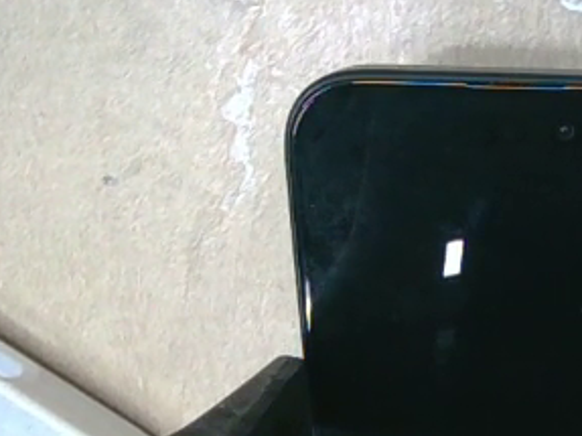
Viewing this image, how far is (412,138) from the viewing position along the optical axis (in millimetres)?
133

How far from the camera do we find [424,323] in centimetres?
14.1

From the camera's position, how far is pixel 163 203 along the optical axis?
0.190 metres

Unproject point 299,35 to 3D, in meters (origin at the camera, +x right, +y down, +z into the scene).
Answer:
(0.002, -0.032, 0.164)

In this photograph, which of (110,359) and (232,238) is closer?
(232,238)

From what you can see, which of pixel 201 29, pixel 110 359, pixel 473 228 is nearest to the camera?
pixel 473 228

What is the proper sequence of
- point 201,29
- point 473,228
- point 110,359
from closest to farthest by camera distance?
1. point 473,228
2. point 201,29
3. point 110,359

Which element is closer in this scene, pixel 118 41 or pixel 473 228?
pixel 473 228

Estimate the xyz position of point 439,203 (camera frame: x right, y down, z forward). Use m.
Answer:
(0.022, -0.002, 0.134)

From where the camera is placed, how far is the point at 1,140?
208 mm

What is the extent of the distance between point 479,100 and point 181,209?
3.11 inches

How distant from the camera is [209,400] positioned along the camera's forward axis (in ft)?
0.652

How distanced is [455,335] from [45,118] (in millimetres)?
103

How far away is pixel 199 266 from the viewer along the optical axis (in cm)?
19.0

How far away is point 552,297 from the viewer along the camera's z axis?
0.132 m

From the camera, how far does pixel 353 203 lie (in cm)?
14.0

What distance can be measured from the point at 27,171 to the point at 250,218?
0.177 ft

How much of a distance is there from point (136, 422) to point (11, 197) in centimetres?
5.6

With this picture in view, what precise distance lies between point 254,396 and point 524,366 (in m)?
0.043

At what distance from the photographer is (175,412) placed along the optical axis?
20.5 centimetres

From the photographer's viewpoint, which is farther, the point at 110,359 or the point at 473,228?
the point at 110,359

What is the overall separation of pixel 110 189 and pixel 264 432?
0.297 feet

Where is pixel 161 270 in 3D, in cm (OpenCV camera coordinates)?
(-2.5, 1.1, 19.5)
